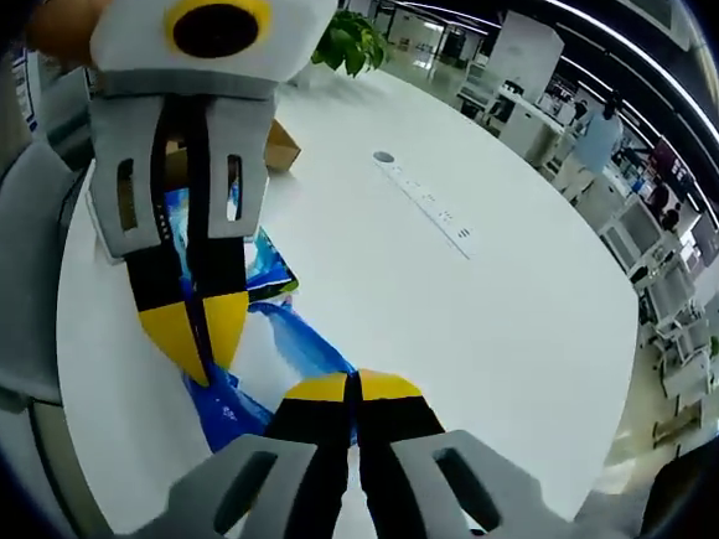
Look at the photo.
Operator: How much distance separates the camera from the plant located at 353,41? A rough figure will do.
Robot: Around 19 inches
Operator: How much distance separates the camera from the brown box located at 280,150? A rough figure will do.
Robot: Around 13 inches
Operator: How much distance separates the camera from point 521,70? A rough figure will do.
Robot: Around 122 inches
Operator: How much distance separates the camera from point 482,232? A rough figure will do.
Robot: Around 16 inches
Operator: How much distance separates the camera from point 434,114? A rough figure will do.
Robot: Around 28 inches
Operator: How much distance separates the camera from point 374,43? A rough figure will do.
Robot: Around 22 inches
